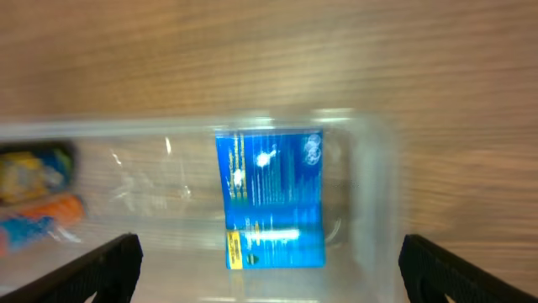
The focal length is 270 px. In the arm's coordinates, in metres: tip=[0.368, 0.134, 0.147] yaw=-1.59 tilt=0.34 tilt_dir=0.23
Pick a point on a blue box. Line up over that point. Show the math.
Blue box: at (270, 160)
Spot straight below the gripper: (279, 181)
Offset right in the image ≈ -0.007 m
Offset up in the image ≈ 0.016 m
Image right, in the arm's axes = (cos(yaw), sin(yaw)) = (cos(-1.59), sin(-1.59)) = (-0.019, -1.000)
Image up, in the arm's axes = (-sin(yaw), cos(yaw)) = (1.000, -0.019)
Move = offset right * image right + offset up * image up = -0.007 * (-0.019, -1.000) + 0.016 * (1.000, -0.019) = (0.016, 0.007) m
Target = tip + move = (0.368, 0.134) + (0.016, 0.007) = (0.384, 0.141) m
Distance to move = sqrt(0.016^2 + 0.007^2) = 0.017 m
Already lined up (within 0.02 m)? 0.017 < 0.02, so yes
